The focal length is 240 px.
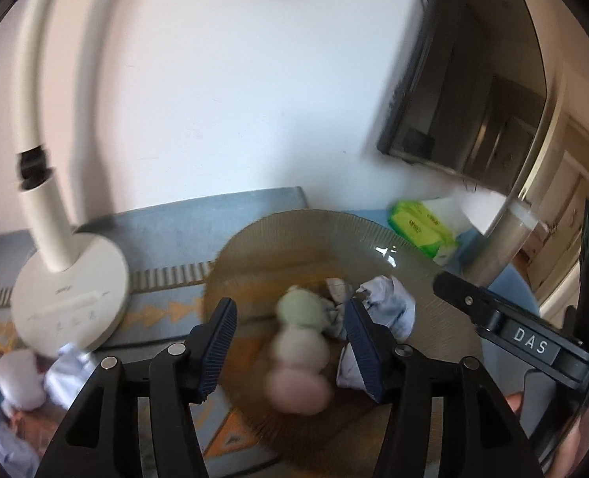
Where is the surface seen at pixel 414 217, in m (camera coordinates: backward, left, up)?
(-0.410, -0.223, 0.040)

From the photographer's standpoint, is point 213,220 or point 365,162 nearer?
point 213,220

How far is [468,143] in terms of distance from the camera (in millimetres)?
313

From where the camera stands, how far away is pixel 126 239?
239 millimetres

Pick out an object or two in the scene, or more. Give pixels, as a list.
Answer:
- ribbed glass bowl (421, 261)
- white desk lamp (70, 304)

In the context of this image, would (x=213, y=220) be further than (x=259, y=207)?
No

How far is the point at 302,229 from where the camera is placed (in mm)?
267

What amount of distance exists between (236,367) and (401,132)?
290 mm

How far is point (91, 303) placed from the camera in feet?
0.518

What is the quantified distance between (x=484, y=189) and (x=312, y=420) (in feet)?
3.106

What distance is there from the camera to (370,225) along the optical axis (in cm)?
28.7

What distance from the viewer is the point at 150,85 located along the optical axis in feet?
0.576

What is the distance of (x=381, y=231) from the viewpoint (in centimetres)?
28.6

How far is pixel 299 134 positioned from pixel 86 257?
30.0 centimetres

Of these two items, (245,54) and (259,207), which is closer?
(245,54)

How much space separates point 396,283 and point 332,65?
0.272 m

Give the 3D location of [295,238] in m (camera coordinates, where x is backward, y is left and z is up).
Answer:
(-0.267, -0.001, 0.000)

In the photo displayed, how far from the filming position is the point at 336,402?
0.176 m
